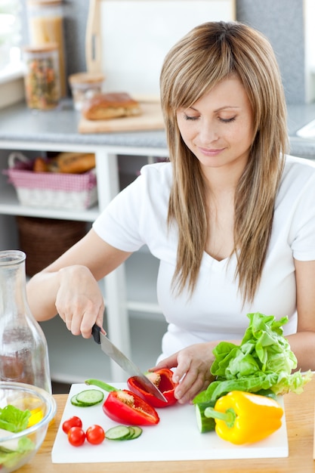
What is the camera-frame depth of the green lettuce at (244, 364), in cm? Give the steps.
Edges: (193, 402), (286, 318)
Real span parallel to the image plane ≈ 17.7 cm
Apparent span = √((286 - 193)² + (402 - 318)²) = 125 px
Focal length ≈ 1130 px
Distance from the camera = focal length · real span / apparent span = 1130 · 17.7 / 125 = 160.0 cm
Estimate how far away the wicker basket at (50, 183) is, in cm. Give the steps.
Edges: (4, 172), (96, 194)
Real span parallel to the image plane ≈ 24.5 cm
Apparent span = √((96 - 4)² + (194 - 172)²) = 95 px
Distance from the camera = focal length · real span / apparent span = 1130 · 24.5 / 95 = 291.4 cm
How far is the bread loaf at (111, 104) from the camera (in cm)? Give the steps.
Edges: (82, 109), (138, 104)
Real span parallel to the image plane ≈ 14.4 cm
Apparent span = √((138 - 82)² + (109 - 104)²) = 56 px
Distance from the camera = focal length · real span / apparent span = 1130 · 14.4 / 56 = 290.6 cm
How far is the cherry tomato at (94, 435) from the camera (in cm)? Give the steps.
Edges: (95, 424), (95, 445)
Real span parallel to the image plane ≈ 2.8 cm
Apparent span = 445 - 424 = 21 px
Distance from the camera = focal length · real span / apparent span = 1130 · 2.8 / 21 = 150.7 cm
